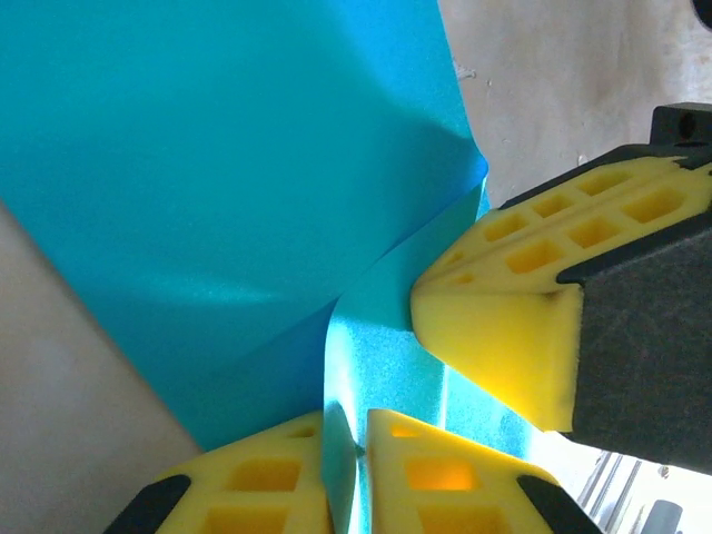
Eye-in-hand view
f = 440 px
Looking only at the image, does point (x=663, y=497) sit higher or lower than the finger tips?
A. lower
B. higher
A. lower
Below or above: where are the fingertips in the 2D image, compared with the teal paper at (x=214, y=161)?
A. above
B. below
B. below
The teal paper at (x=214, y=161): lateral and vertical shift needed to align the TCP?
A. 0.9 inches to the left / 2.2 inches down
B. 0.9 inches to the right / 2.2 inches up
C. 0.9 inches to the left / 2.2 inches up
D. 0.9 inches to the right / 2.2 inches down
C. 0.9 inches to the left / 2.2 inches up
